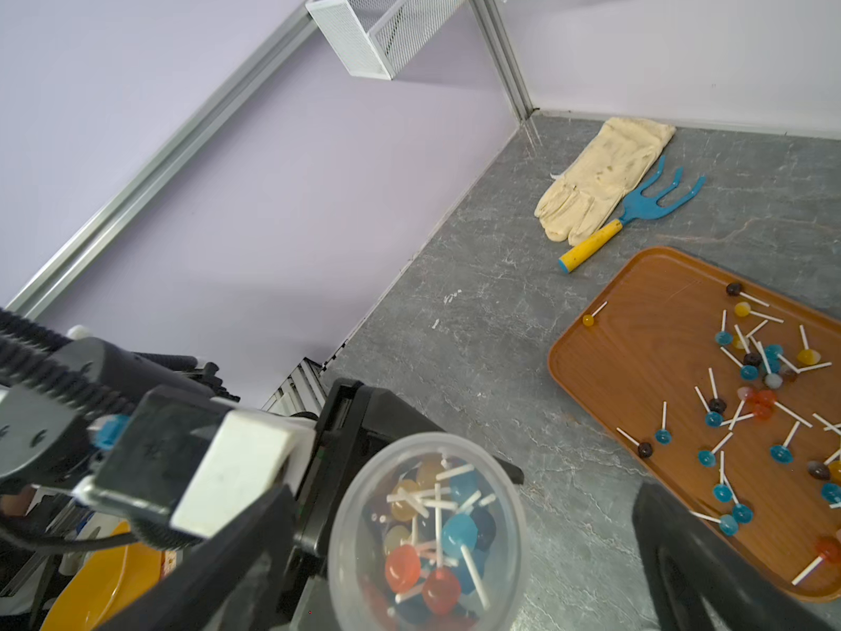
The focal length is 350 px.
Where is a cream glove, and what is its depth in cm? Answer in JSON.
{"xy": [580, 200], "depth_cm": 57.7}
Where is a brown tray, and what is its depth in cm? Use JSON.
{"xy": [632, 362], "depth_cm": 42.3}
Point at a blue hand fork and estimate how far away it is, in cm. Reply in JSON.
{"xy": [643, 206], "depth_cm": 51.8}
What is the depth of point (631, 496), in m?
0.363
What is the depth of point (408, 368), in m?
0.601
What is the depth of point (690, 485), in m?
0.342
